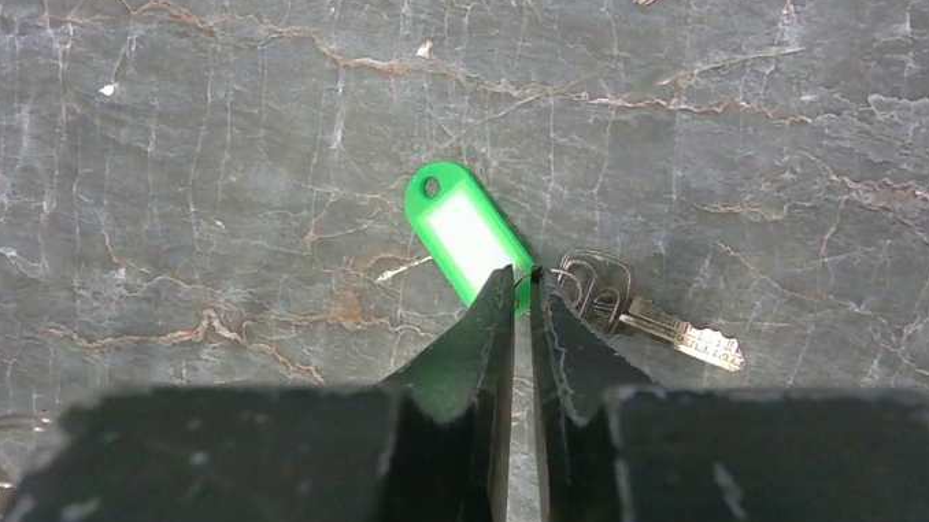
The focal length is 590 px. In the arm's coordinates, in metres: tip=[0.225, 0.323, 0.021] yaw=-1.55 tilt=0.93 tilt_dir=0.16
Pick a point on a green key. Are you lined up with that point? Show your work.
Green key: at (469, 229)
Where the gripper would land if lowered straight down: (531, 277)
Offset right in the image ≈ -0.016 m
Offset up in the image ≈ 0.013 m
Image right, in the arm's axes = (cos(yaw), sin(yaw)) = (cos(-1.55), sin(-1.55)) = (0.021, -1.000)
Image up, in the arm's axes = (-sin(yaw), cos(yaw)) = (1.000, 0.021)
Move = offset right × image right + offset up × image up = -0.016 × (0.021, -1.000) + 0.013 × (1.000, 0.021) = (0.013, 0.016) m
Goal = tip + move = (0.225, 0.323) + (0.013, 0.016) = (0.238, 0.339) m
Length of the move = √(0.013² + 0.016²) = 0.021 m
Lined up (within 0.02 m)? 0.021 ≥ 0.02, so no
